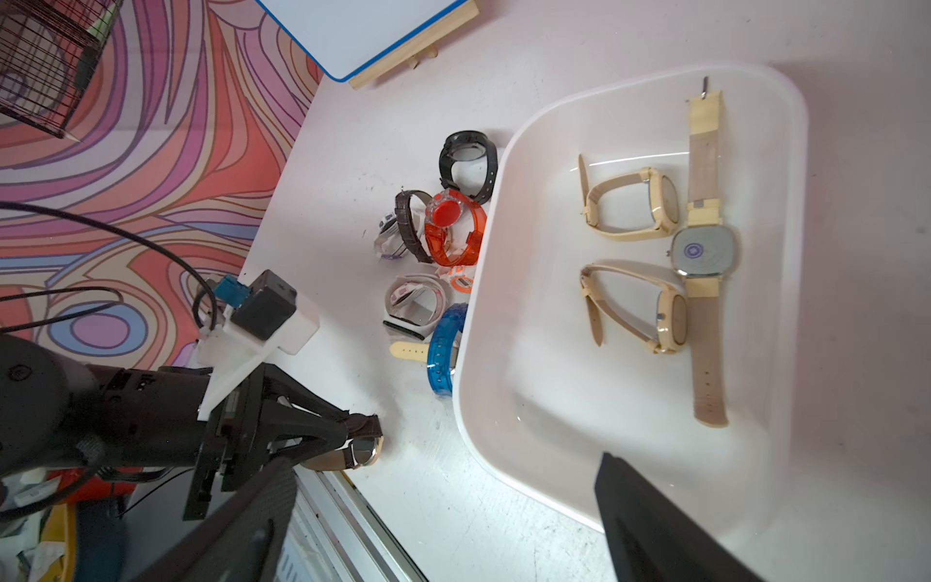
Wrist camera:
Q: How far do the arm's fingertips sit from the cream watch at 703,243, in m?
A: 0.220m
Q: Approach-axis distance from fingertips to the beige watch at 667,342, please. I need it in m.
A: 0.104m
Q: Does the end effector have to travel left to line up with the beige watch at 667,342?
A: no
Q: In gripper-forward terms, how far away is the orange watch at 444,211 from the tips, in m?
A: 0.260m
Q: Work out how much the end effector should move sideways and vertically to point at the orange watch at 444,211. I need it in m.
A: left 0.009m, up 0.009m
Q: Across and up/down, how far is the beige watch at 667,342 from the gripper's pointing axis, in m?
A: right 0.132m, down 0.028m
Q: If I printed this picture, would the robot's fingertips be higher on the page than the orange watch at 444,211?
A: no
